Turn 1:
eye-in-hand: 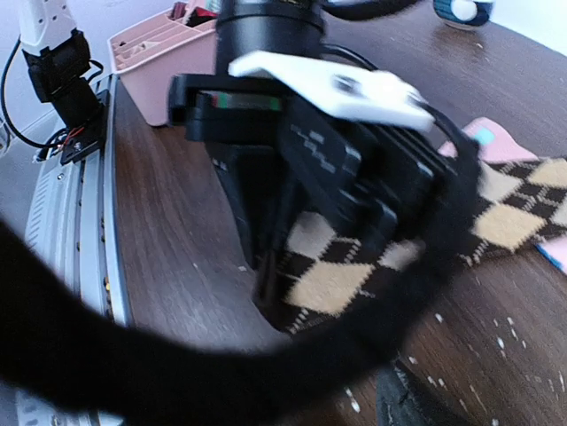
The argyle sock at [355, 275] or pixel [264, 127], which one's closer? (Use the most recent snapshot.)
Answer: pixel [264, 127]
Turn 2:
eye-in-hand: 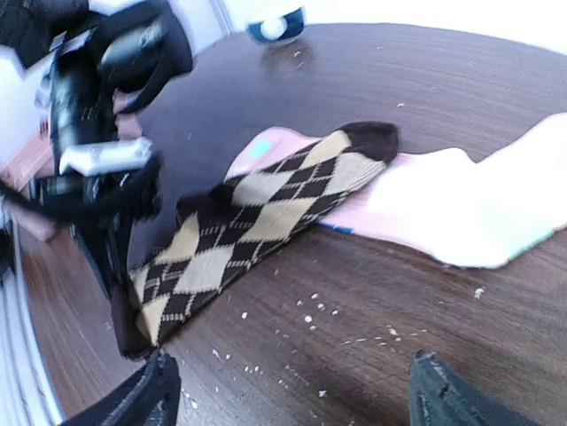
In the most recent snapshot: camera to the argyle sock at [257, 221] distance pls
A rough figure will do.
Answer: about 216 millimeters
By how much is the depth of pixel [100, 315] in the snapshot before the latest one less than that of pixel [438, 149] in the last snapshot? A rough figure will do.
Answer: 49 millimeters
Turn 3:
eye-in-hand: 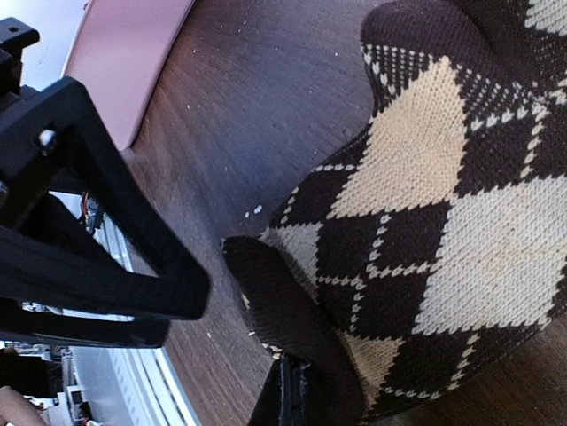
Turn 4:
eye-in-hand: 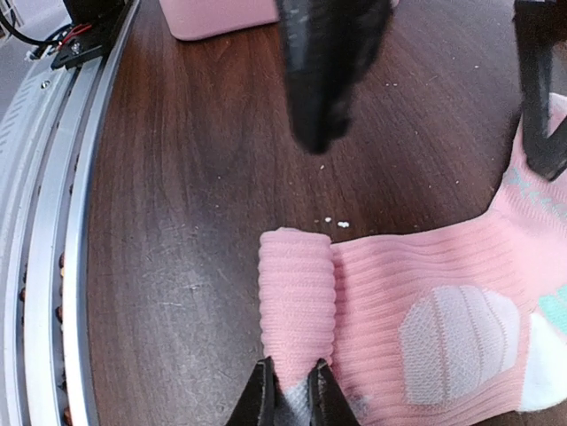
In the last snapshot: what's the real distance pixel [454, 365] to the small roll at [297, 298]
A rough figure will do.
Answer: about 67 millimeters
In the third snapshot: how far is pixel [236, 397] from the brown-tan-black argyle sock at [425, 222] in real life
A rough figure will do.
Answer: about 115 millimeters
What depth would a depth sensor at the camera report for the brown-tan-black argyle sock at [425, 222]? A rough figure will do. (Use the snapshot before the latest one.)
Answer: about 69 millimeters
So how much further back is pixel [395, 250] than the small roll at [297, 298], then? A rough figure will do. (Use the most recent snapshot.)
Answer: about 25 millimeters
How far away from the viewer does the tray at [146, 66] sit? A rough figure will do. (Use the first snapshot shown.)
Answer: about 251 millimeters
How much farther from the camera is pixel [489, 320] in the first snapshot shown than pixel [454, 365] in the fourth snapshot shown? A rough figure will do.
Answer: 45 millimeters
